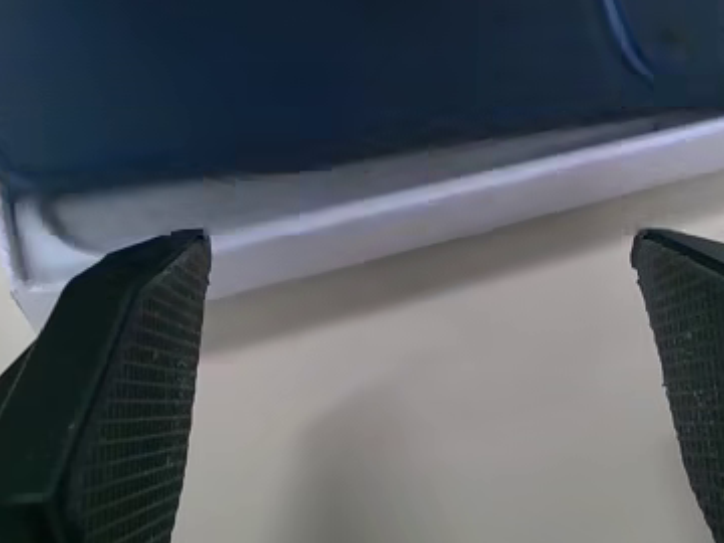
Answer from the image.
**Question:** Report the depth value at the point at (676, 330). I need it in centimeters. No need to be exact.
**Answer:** 9 centimeters

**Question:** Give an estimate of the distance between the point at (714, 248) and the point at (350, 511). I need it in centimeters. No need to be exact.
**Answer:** 8 centimeters

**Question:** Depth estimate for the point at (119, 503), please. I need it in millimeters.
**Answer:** 68 millimeters

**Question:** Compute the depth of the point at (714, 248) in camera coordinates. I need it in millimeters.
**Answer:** 88 millimeters

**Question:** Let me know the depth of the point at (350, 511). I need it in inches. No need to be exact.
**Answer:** 5 inches

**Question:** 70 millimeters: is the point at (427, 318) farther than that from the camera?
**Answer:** yes

